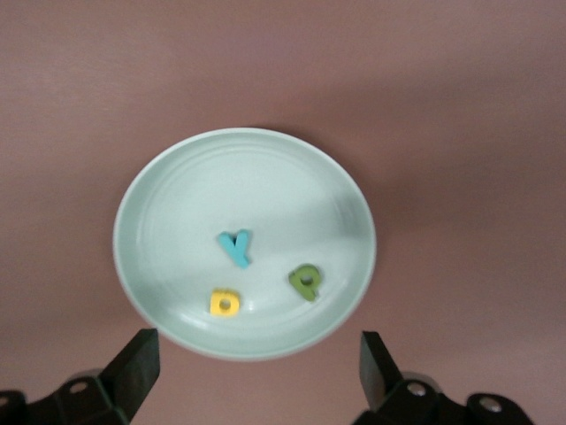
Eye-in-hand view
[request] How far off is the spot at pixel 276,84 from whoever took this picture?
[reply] 24.2 cm from the camera.
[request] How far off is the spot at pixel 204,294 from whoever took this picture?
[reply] 29.8 cm from the camera.
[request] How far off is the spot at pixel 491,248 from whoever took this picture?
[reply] 29.9 cm from the camera.
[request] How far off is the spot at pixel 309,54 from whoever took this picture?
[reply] 23.6 cm from the camera.
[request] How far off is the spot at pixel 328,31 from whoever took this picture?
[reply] 23.1 cm from the camera.
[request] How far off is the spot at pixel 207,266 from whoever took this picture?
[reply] 28.9 cm from the camera.
